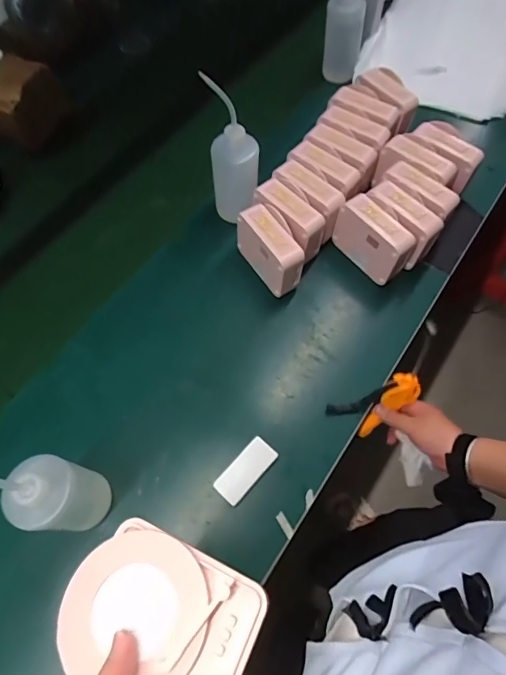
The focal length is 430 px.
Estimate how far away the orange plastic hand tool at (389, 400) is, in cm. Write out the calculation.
Edges: (406, 373), (364, 437)
Actual size parallel to the image plane ≈ 11.1 cm
Size in pixels = sqrt((406 - 364)^2 + (437 - 373)^2) = 77 px
Depth = focal length * actual size / size in pixels = 430 * 11.1 / 77 = 62.0 cm
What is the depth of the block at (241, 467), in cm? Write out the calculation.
Edges: (269, 445), (222, 497)
Actual size parallel to the image plane ≈ 9.7 cm
Size in pixels = sqrt((269 - 222)^2 + (497 - 445)^2) = 70 px
Depth = focal length * actual size / size in pixels = 430 * 9.7 / 70 = 59.6 cm
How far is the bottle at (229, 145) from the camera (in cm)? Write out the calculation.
Edges: (211, 79), (231, 223)
Actual size parallel to the image plane ≈ 23.3 cm
Size in pixels = sqrt((231 - 211)^2 + (223 - 79)^2) = 145 px
Depth = focal length * actual size / size in pixels = 430 * 23.3 / 145 = 69.1 cm
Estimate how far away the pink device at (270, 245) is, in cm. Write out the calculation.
Edges: (241, 212), (298, 284)
Actual size parallel to the image plane ≈ 15.1 cm
Size in pixels = sqrt((298 - 241)^2 + (284 - 212)^2) = 92 px
Depth = focal length * actual size / size in pixels = 430 * 15.1 / 92 = 70.6 cm
